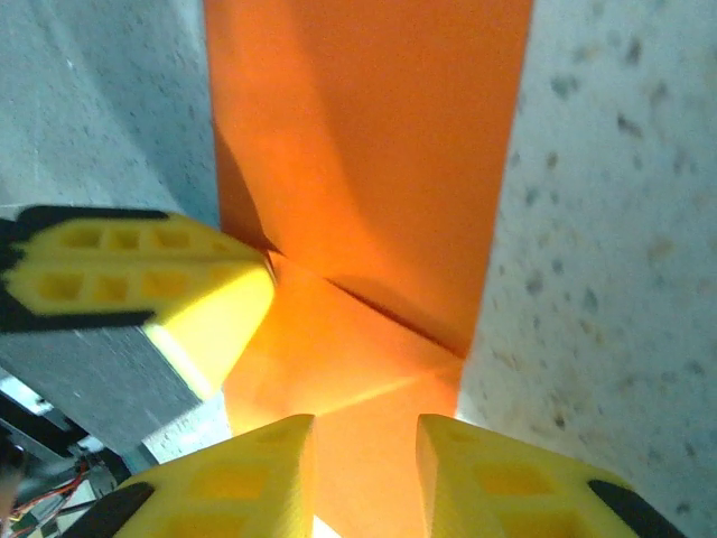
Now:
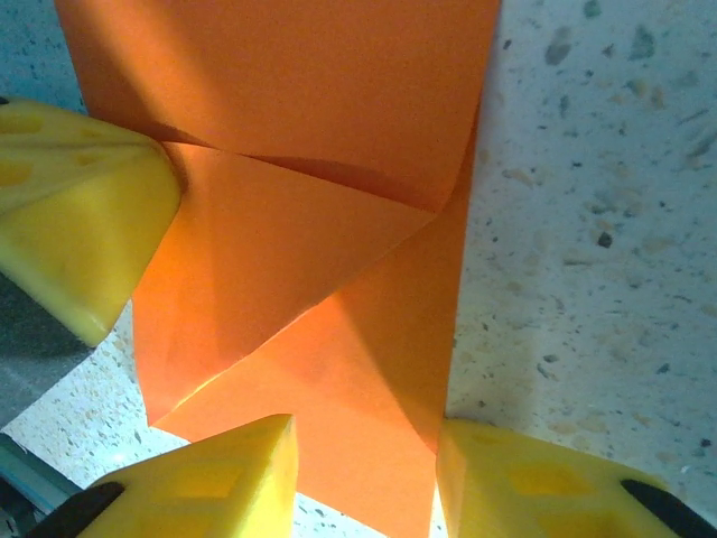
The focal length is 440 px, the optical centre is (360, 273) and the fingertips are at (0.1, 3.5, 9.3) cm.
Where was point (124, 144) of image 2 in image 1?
[242, 258]
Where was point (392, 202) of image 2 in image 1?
[422, 338]
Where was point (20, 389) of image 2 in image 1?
[151, 422]
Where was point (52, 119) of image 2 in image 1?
[196, 234]
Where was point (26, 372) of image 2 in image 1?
[157, 412]
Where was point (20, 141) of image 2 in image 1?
[178, 254]
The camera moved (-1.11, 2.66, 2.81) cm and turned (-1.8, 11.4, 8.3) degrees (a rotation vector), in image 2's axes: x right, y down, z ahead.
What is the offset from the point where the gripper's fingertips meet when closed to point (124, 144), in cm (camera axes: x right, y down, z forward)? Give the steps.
In image 1: (242, 258)
Lens distortion: small
Without the rotation = (242, 258) rotated by (1.8, -11.4, -8.3) degrees = (140, 268)
Disparity in y = 268 - 144 = 124 px
Pixels from centre = 268 - 273 = -5 px
Depth = (focal length × move down - pixels from centre × move ahead) / disparity = (440 × 2.66 - (-5) × 2.81) / 124 = (1170.4 - (-14.05)) / 124 = 1184.45 / 124 = 9.6 cm
Right of the camera = (x - centre x) × depth / focal length = (124 - 360) × 9.6 / 440 = -5.1 cm
Down from the camera = (y - centre y) × depth / focal length = (144 - 273) × 9.6 / 440 = -2.8 cm
Offset = (right, down, depth) - fingertips = (-5.1, -2.8, 9.6) - (0.1, 3.5, 9.3) = (-5.2, -6.3, 0.3) cm
Between the fingers? no
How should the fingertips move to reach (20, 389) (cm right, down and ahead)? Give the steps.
In image 1: (151, 422)
Lens distortion: small
Without the rotation = (151, 422) rotated by (1.8, -11.4, -8.3) degrees = (62, 462)
Disparity in y = 462 - 389 = 73 px
Pixels from centre = 462 - 273 = 189 px
Depth = (focal length × move down - pixels from centre × move ahead) / disparity = (440 × 2.66 - 189 × 2.81) / 73 = (1170.4 - 531.09) / 73 = 639.31 / 73 = 8.8 cm
Right of the camera = (x - centre x) × depth / focal length = (20 - 360) × 8.8 / 440 = -6.8 cm
Down from the camera = (y - centre y) × depth / focal length = (389 - 273) × 8.8 / 440 = 2.3 cm
Offset = (right, down, depth) - fingertips = (-6.8, 2.3, 8.8) - (0.1, 3.5, 9.3) = (-6.9, -1.2, -0.5) cm
Between the fingers? no
